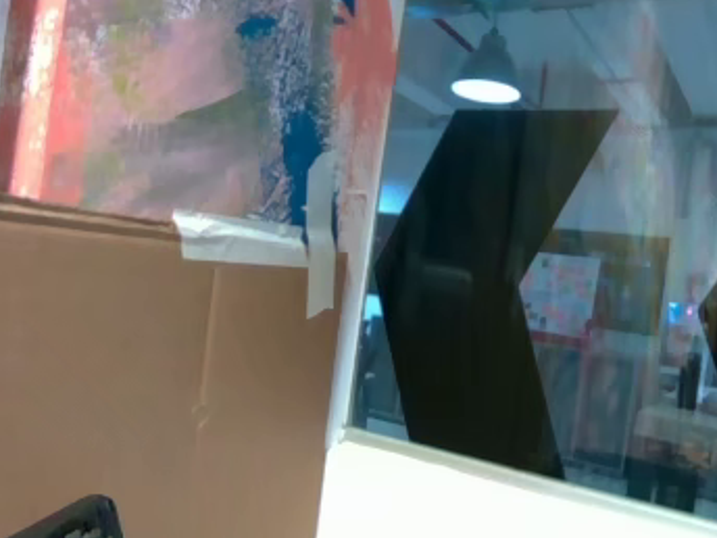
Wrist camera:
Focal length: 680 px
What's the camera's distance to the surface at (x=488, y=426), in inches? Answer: around 31.1 inches
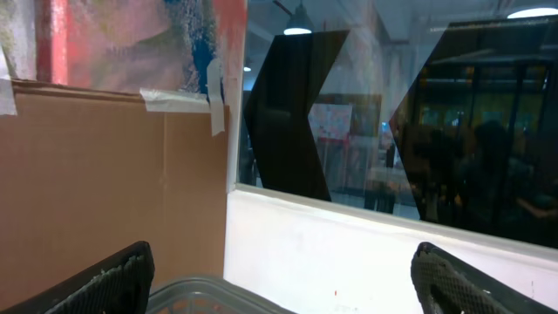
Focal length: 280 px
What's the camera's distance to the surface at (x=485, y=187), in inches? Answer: around 21.2 inches
